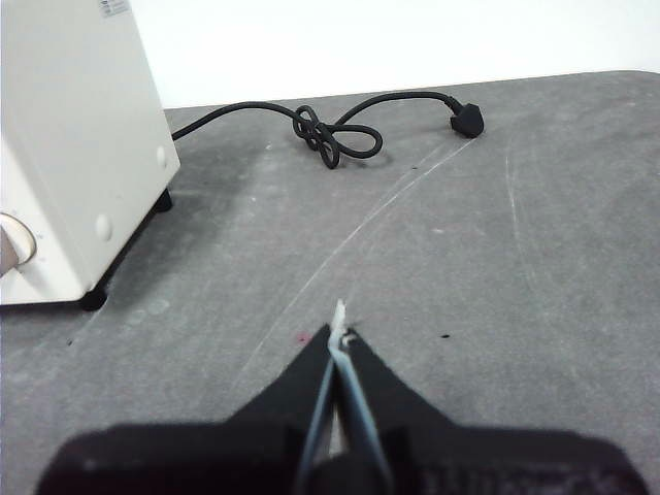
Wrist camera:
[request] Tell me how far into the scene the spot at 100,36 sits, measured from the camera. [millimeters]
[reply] 330 mm.
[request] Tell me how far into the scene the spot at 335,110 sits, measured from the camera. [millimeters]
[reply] 665 mm.
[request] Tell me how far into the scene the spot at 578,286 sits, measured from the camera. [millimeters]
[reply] 309 mm.
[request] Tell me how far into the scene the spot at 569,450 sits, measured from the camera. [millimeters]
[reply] 55 mm.
